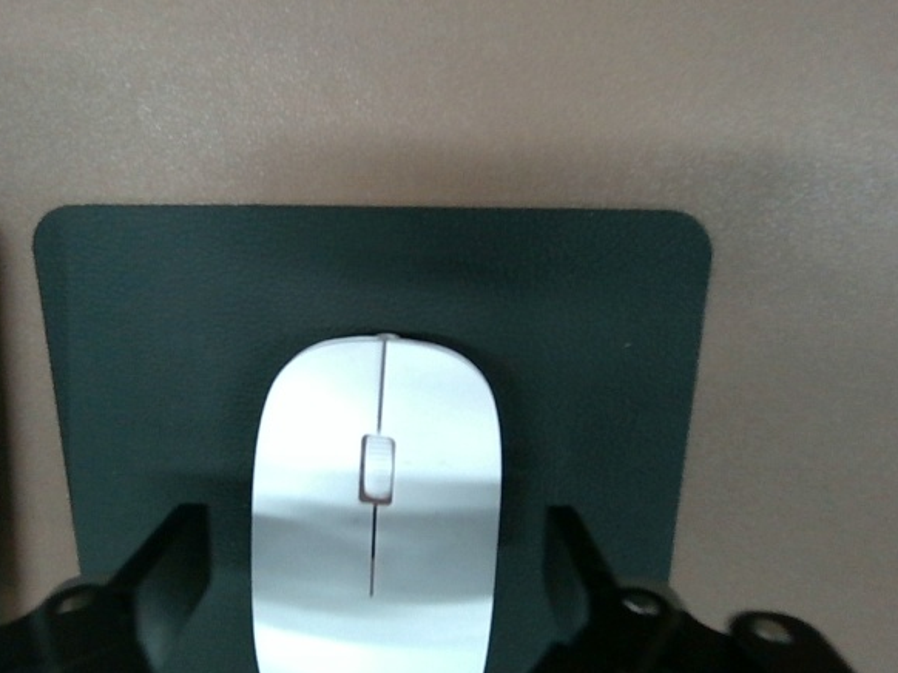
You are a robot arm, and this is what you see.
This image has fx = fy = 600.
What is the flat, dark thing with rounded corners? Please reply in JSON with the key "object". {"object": "mouse pad"}
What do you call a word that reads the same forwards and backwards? A palindrome
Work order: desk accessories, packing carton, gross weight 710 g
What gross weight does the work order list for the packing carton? The work order lists a gross weight of 710 g.
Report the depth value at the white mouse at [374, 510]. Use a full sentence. In camera coordinates, the white mouse at [374, 510] has a depth of 14 centimetres.
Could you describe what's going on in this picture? A white computer mouse rests on a dark green mat with rounded corners, which lies on a plain tan surface. Two black gripper fingers reach in from the bottom of the view, one on either side of the mouse.
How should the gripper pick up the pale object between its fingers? Close the fingers gently on its left and right sides, keeping clear of the buttons and scroll wheel on top.
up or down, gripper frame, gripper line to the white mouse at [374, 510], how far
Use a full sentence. The up/down move of the end effector in its own frame that lines it up with the white mouse at [374, 510] is 2 centimetres up.
